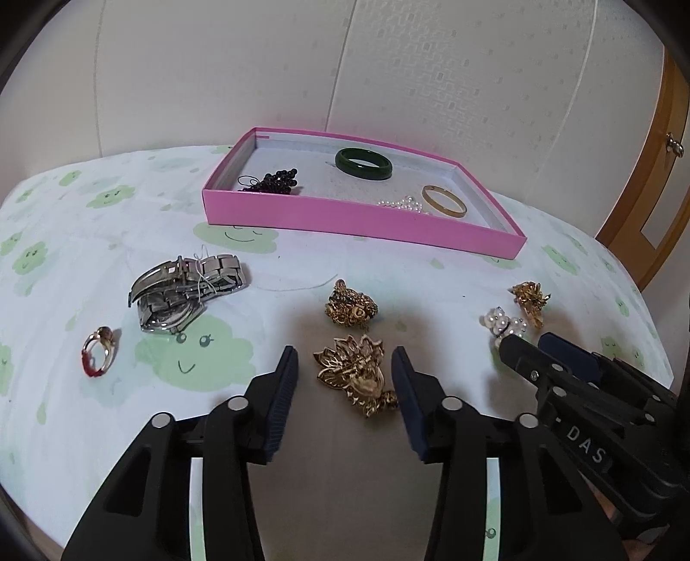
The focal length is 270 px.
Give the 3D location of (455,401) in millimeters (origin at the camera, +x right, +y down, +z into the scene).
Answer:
(36, 37, 76)

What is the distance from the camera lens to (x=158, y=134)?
10.71 inches

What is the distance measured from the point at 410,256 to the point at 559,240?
1.122 ft

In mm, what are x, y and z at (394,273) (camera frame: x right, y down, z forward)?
(35, -11, 185)

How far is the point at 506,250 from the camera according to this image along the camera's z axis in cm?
22.8

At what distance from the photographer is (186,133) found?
0.933 feet

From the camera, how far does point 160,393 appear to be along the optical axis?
97mm

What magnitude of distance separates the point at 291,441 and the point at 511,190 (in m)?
0.503

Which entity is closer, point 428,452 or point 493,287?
point 428,452

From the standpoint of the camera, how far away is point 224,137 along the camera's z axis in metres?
0.301

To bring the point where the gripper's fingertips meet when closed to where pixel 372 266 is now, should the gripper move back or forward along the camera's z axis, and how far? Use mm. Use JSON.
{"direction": "forward", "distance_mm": 55}

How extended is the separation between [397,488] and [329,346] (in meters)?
0.080

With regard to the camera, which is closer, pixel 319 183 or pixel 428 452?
pixel 428 452

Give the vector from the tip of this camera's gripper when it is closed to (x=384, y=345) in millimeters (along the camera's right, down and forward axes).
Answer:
(23, -3, 13)

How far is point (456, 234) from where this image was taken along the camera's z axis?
0.689ft

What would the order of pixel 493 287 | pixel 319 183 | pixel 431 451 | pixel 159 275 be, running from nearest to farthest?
pixel 431 451
pixel 159 275
pixel 493 287
pixel 319 183

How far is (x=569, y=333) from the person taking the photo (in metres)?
0.183

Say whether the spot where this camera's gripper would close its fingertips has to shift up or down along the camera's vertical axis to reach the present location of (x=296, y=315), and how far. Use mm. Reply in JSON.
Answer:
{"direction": "up", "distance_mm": 20}

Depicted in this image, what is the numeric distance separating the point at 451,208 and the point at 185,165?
1.039 ft

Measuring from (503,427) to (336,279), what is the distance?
0.129 meters

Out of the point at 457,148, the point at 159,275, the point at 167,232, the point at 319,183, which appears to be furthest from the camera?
the point at 457,148

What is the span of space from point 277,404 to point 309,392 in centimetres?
3.7

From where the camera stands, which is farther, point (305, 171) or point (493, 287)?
point (305, 171)

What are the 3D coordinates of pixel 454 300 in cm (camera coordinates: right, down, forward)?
(7.9, 0.8, 18.0)

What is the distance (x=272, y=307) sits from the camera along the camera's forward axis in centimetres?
14.6

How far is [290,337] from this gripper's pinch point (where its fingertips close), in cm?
3.0

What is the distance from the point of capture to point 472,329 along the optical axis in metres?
0.164
